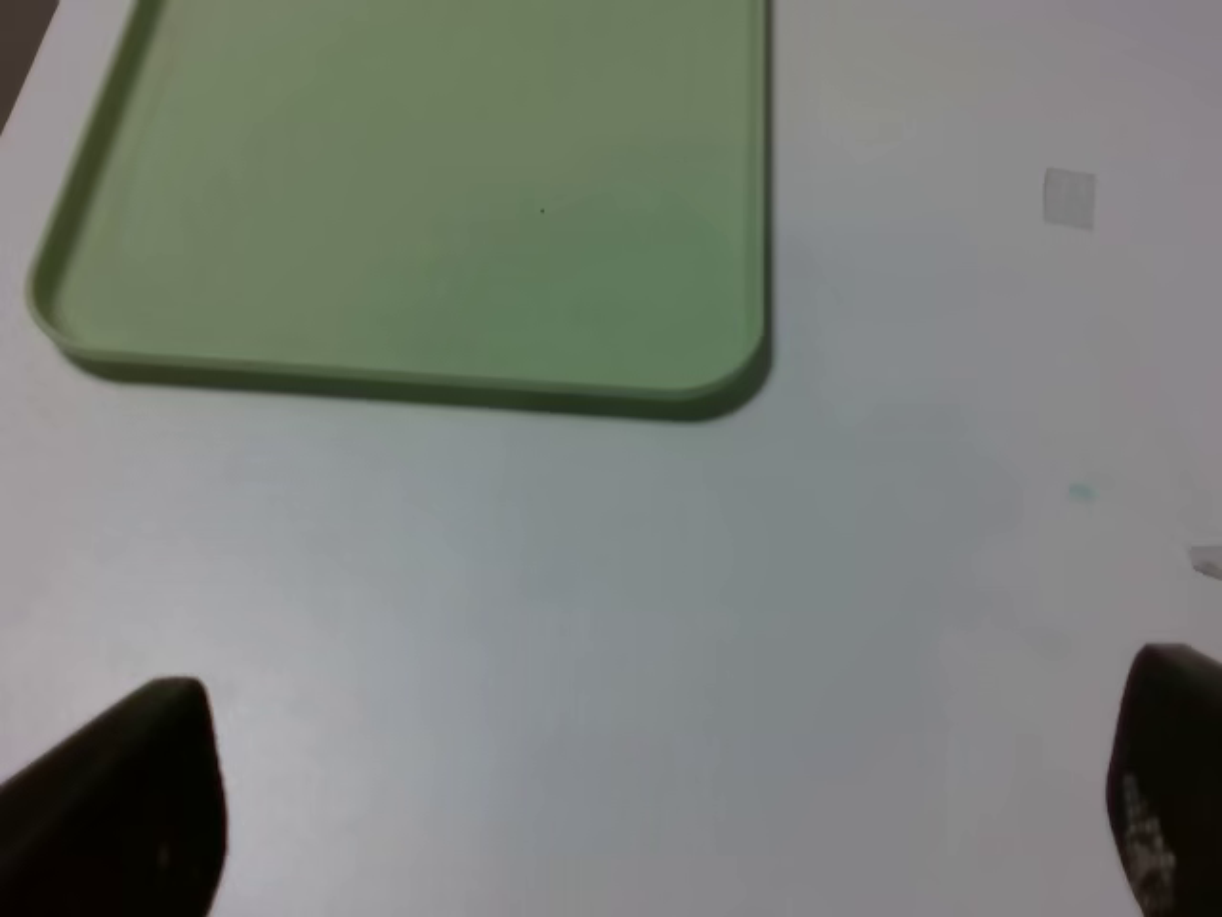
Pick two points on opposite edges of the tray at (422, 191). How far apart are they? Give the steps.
Actual size: about 27.1 cm
Edges: (54, 210), (770, 210)
Size in the image = 770 - 54 = 716 px
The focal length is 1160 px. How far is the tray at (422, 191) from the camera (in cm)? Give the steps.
Depth = focal length * actual size / size in the image = 1160 * 27.1 / 716 = 43.9 cm
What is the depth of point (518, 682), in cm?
36.5
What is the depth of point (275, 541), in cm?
38.6
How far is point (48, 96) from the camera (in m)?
0.481
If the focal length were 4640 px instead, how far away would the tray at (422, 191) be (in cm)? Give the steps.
Depth = focal length * actual size / size in the image = 4640 * 27.1 / 716 = 175.6 cm
